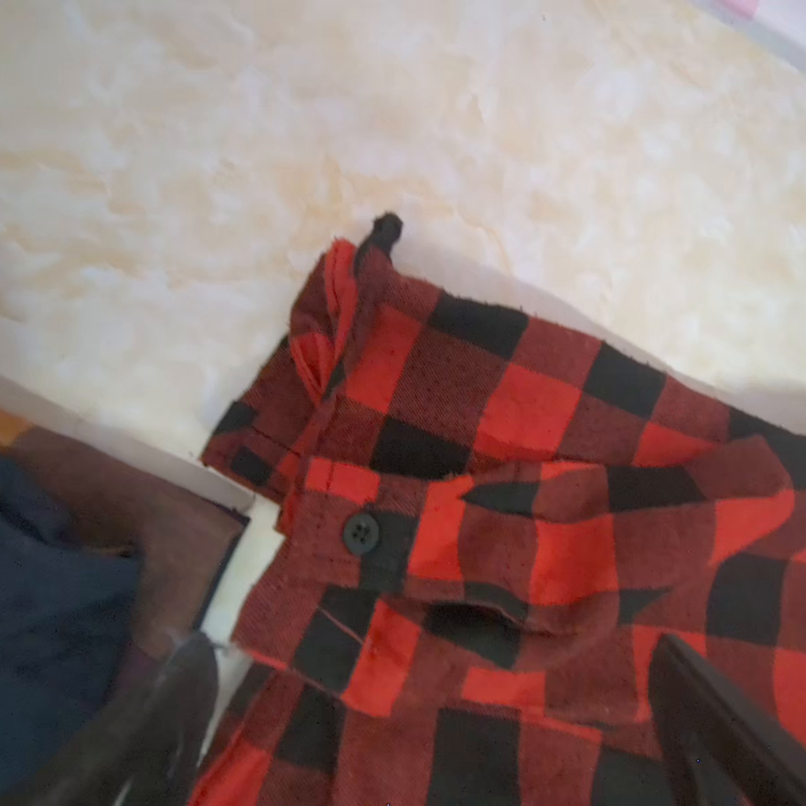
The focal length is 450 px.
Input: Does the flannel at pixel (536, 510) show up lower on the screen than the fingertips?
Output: No.
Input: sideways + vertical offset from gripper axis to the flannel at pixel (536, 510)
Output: 4.7 centimeters right, 3.4 centimeters down.
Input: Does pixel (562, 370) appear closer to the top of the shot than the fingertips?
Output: Yes.
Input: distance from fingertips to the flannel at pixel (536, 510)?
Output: 10.5 centimeters.
